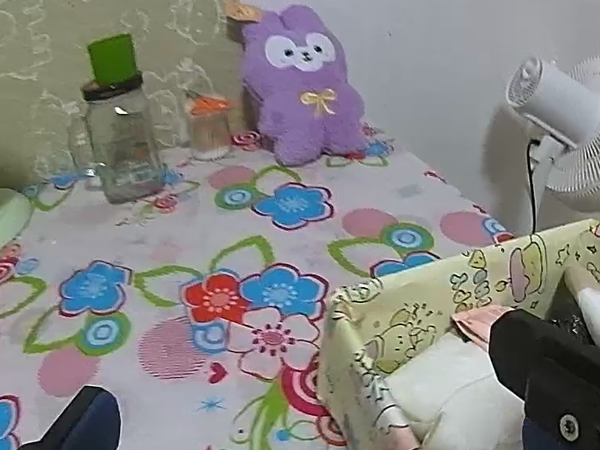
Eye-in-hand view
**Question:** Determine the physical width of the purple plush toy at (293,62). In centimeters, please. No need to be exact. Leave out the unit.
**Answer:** 12

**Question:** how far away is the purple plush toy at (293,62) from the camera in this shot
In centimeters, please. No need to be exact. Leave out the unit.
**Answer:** 57

